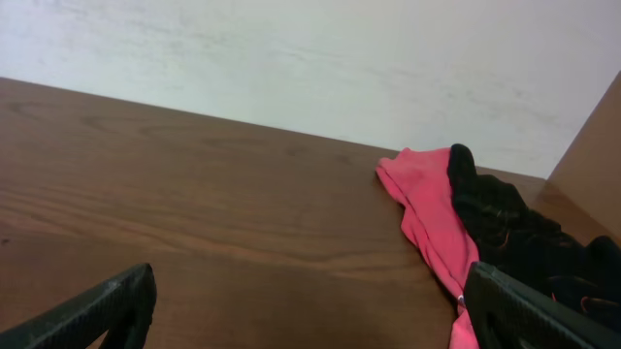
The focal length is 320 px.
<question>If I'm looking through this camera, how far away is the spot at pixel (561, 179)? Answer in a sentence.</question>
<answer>I'd estimate 63.4 centimeters.</answer>
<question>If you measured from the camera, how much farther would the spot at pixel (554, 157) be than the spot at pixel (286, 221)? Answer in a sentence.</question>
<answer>The spot at pixel (554, 157) is 26.0 centimeters farther back.</answer>
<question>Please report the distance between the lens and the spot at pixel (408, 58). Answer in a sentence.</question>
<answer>Its depth is about 54.8 centimeters.</answer>
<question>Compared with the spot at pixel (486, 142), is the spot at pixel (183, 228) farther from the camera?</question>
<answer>No</answer>
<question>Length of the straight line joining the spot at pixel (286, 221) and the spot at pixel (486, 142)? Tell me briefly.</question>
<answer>Around 47.2 centimeters, point to point.</answer>
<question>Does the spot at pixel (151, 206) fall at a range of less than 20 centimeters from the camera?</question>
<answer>No</answer>
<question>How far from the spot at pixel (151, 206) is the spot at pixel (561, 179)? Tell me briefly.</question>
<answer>About 74.7 centimeters.</answer>
